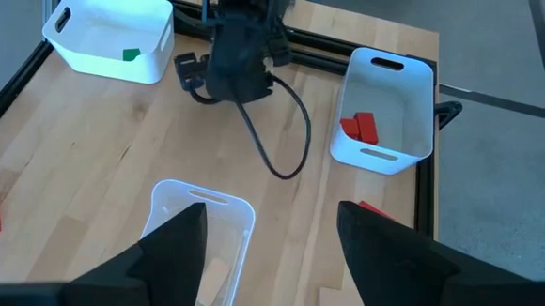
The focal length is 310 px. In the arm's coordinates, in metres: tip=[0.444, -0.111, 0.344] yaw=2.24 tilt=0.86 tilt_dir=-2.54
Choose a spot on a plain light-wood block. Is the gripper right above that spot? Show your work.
Plain light-wood block: at (218, 268)
Going straight down, the gripper lands at: (233, 303)
Offset right in the picture ≈ -0.021 m
Offset up in the picture ≈ 0.042 m
Picture right, in the arm's axes = (cos(yaw), sin(yaw)) = (cos(2.24), sin(2.24)) = (-0.620, 0.784)
Picture up, in the arm's axes = (-sin(yaw), cos(yaw)) = (-0.784, -0.620)
Move = offset right · picture right + offset up · picture up = -0.021 · (-0.620, 0.784) + 0.042 · (-0.784, -0.620) = (-0.020, -0.043) m
Goal = tip + move = (0.444, -0.111) + (-0.020, -0.043) = (0.424, -0.154) m
Distance to move = √((-0.020)² + (-0.043)²) = 0.047 m
Lined up (within 0.02 m)? 0.047 ≥ 0.02, so no
